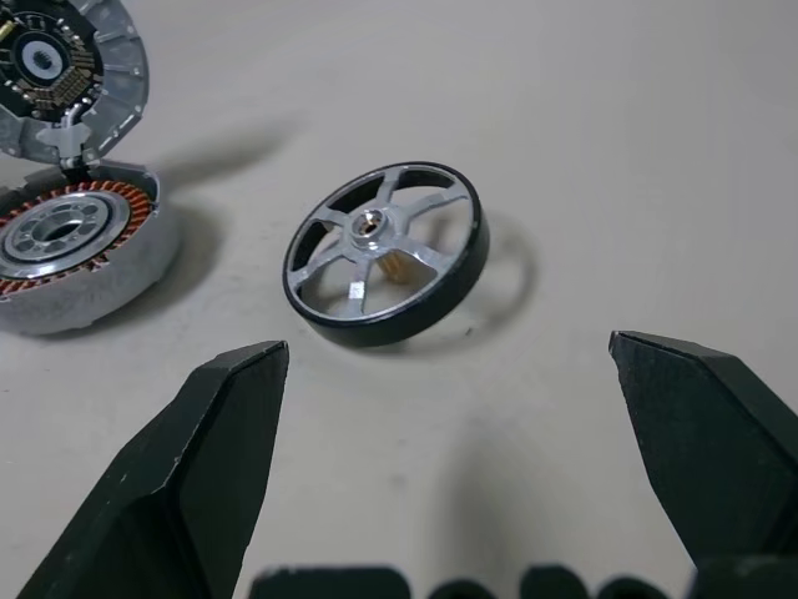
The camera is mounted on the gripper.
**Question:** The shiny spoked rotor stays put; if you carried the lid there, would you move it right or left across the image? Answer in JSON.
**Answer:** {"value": "right"}

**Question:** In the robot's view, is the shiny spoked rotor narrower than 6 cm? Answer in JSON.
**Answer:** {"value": false}

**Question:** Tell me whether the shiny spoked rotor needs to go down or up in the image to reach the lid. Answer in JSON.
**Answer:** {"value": "up"}

